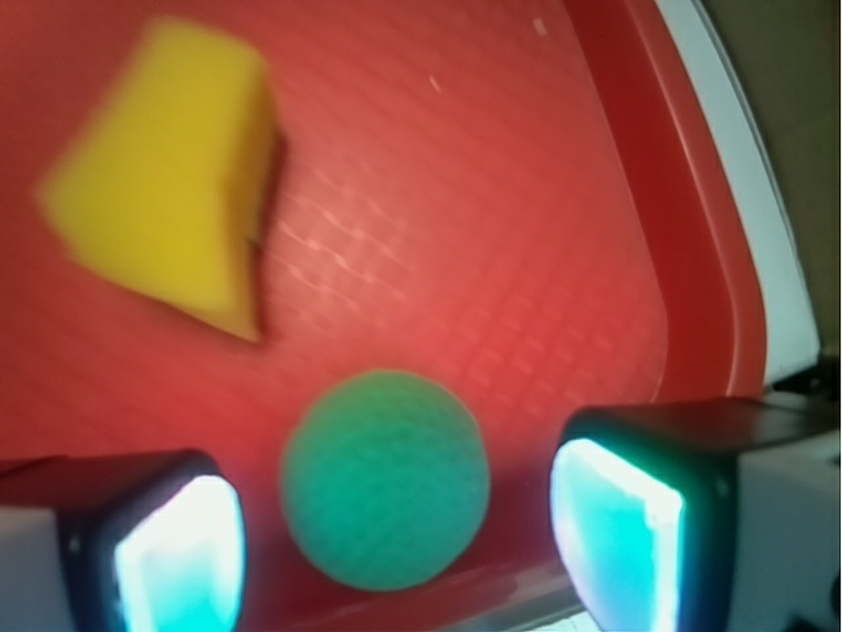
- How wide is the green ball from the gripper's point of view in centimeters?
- I'd estimate 3.9 cm.
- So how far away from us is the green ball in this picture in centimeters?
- About 7.6 cm.
